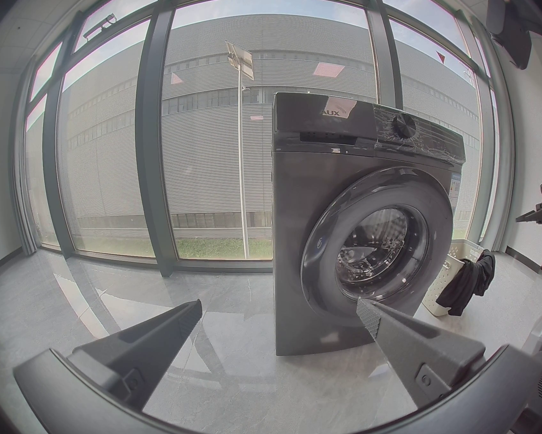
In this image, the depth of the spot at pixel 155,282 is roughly 37.2 inches.
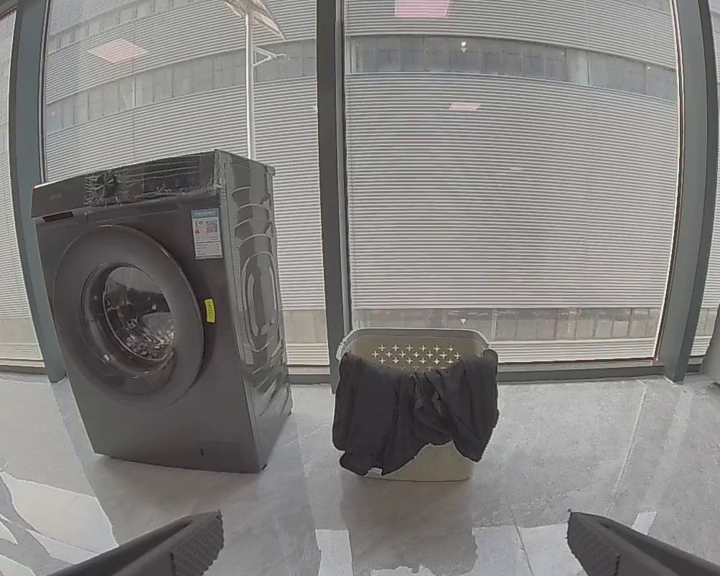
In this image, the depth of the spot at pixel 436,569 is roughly 24.2 inches.
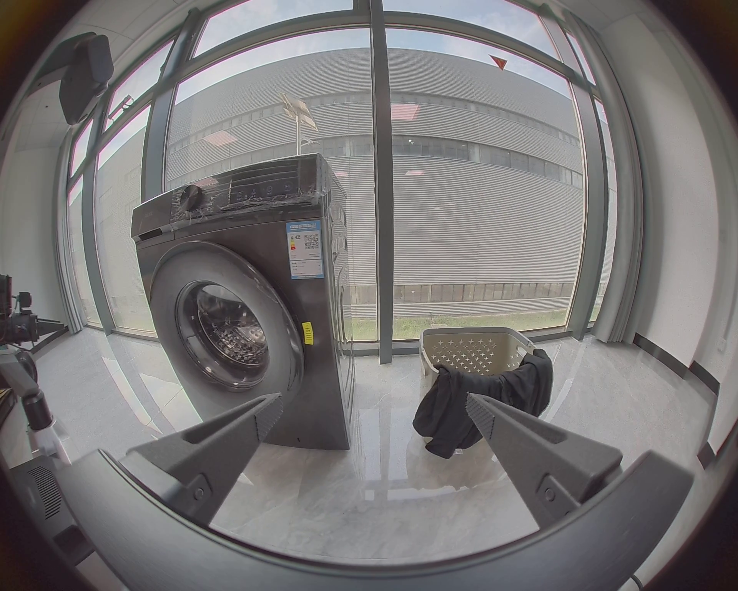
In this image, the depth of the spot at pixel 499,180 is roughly 34.5 inches.
